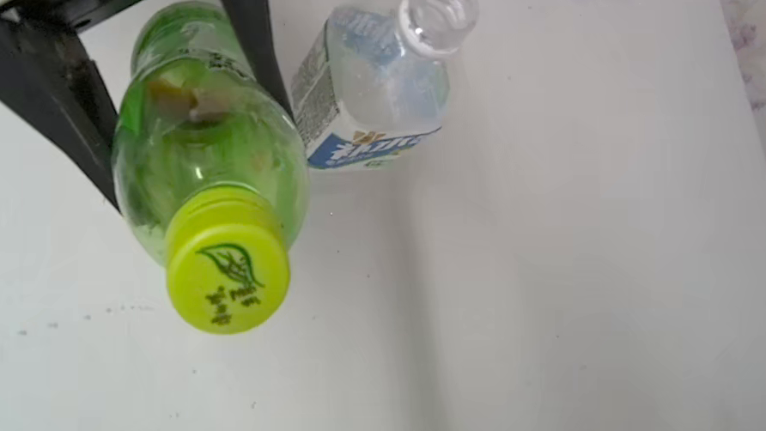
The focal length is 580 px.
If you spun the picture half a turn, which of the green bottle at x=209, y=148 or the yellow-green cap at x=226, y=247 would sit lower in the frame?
the green bottle

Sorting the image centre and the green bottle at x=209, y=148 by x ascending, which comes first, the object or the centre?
the object

